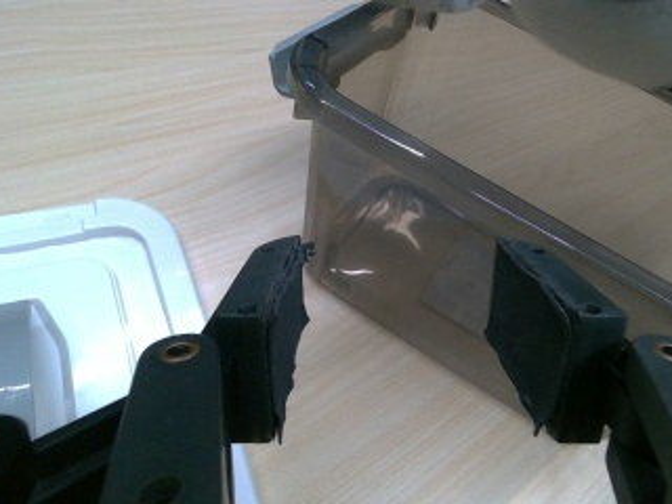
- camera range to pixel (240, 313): 7.5 cm
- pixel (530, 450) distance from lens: 23.1 cm
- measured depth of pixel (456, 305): 20.9 cm
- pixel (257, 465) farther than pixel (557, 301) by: 12.9 cm
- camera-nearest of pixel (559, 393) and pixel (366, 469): pixel (559, 393)
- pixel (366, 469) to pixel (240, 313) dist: 16.7 cm
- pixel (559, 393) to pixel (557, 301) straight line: 1.5 cm
